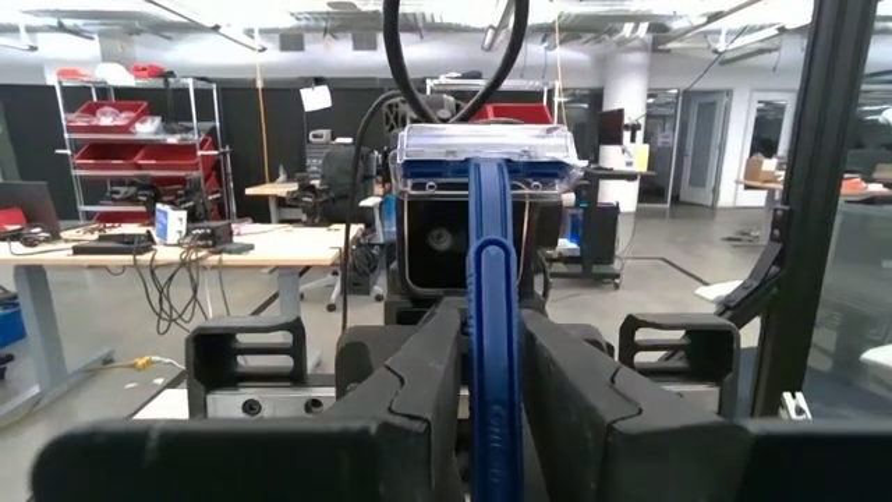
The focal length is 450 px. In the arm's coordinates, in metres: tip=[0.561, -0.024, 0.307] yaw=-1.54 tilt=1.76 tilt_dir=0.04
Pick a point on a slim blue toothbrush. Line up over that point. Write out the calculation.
Slim blue toothbrush: pixel (491, 280)
Where the gripper would land: (491, 334)
Gap right in the picture ≈ -0.001 m
Gap up in the picture ≈ -0.009 m (measured in the arm's xy plane; from this camera angle, the point appears above the landing spot)
Picture right, in the arm's axes = (cos(yaw), sin(yaw)) = (cos(-1.54), sin(-1.54)) = (0.031, -1.000)
Picture up, in the arm's axes = (-sin(yaw), cos(yaw)) = (1.000, 0.031)
Move = gap right × picture right + gap up × picture up = -0.001 × (0.031, -1.000) + (-0.009) × (1.000, 0.031) = (-0.009, 0.001) m
Goal = tip + move = (0.561, -0.024) + (-0.009, 0.001) = (0.552, -0.023) m
Distance to move = √((-0.009)² + 0.001²) = 0.009 m
Already lined up (within 0.02 m)? 0.009 < 0.02, so yes
